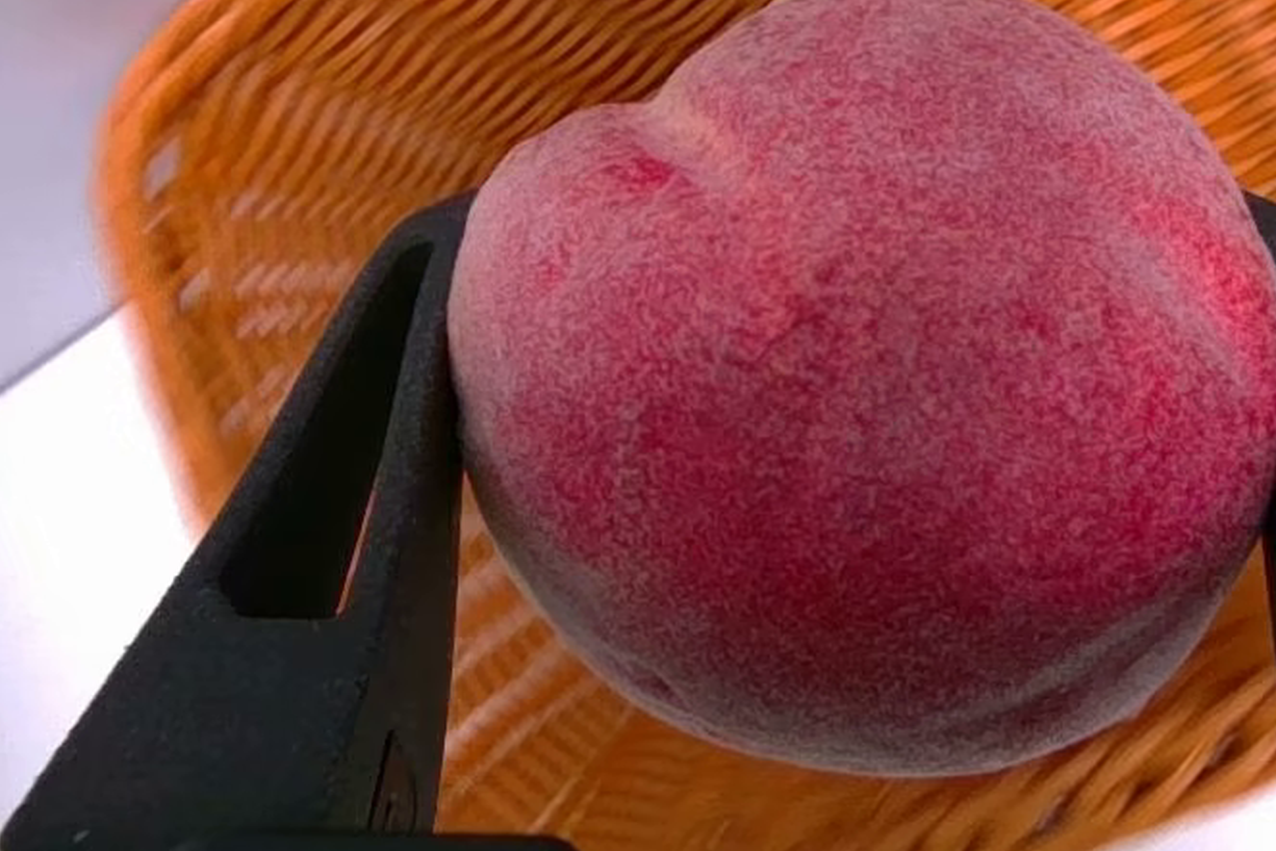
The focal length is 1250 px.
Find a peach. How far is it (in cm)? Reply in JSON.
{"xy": [872, 366], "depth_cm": 8.3}
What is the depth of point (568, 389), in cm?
8.9
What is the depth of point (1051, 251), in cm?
8.6
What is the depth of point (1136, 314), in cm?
8.7
